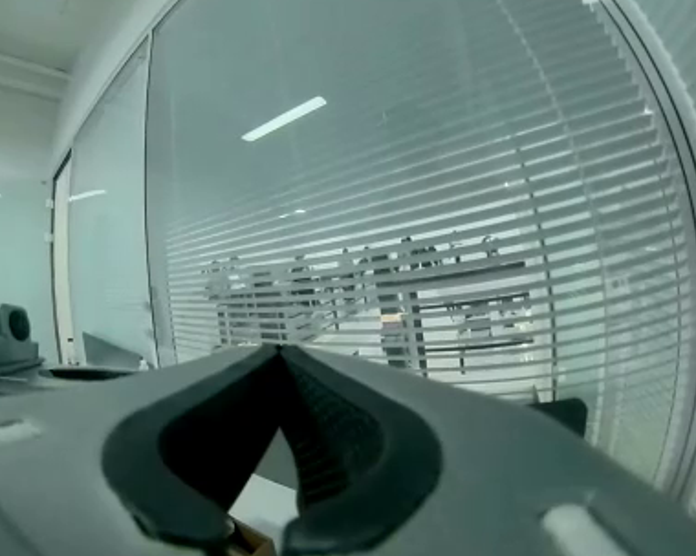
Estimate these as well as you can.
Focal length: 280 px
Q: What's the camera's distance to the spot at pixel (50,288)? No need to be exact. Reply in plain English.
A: The spot at pixel (50,288) sits about 160 cm away.
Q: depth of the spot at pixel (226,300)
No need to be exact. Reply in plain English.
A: It's about 62 cm away.
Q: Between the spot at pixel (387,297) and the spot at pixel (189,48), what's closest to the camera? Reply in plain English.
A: The closer one is the spot at pixel (387,297).
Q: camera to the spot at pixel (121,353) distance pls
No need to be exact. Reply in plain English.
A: The camera is 85 cm from the spot at pixel (121,353).
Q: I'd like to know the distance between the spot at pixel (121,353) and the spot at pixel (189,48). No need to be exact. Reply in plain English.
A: 115 cm or so.
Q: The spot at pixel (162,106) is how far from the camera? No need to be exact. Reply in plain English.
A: It's roughly 66 cm from the lens.
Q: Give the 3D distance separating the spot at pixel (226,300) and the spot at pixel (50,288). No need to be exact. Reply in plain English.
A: Approximately 247 cm.
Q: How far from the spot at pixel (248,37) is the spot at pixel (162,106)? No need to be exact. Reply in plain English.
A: They're about 42 cm apart.
